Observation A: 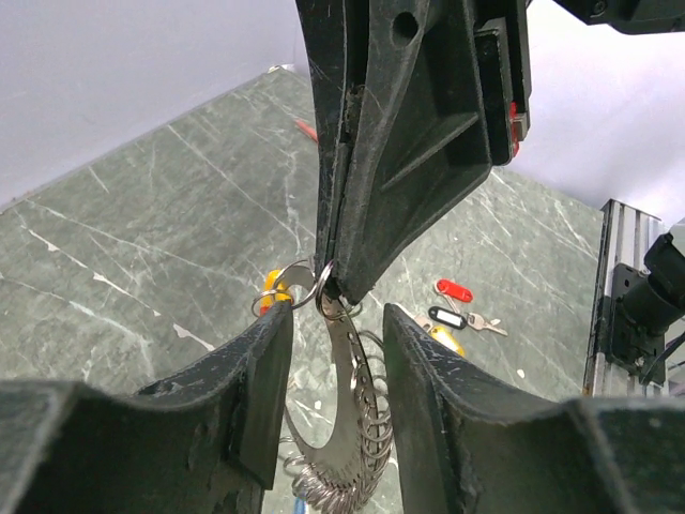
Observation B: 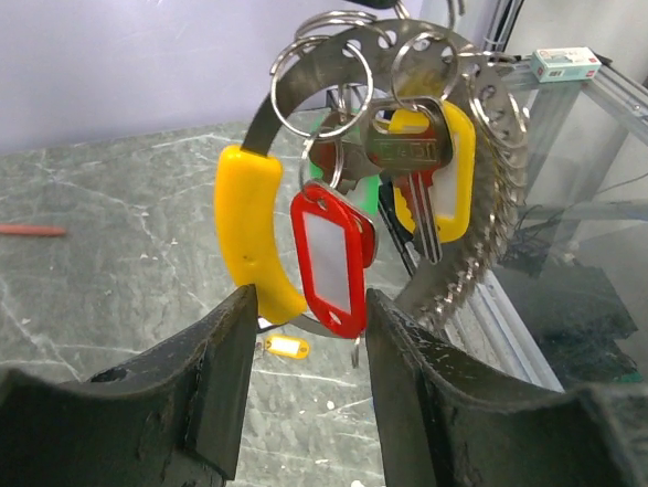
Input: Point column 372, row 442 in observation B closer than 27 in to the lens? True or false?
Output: true
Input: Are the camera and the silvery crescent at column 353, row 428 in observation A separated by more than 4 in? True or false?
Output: true
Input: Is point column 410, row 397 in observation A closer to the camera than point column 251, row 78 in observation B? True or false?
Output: true
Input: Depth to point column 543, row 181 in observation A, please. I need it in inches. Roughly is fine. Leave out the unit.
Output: 33
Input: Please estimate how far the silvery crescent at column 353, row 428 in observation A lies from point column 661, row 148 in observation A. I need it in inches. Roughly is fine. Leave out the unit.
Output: 32
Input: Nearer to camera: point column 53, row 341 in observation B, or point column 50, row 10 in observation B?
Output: point column 53, row 341 in observation B
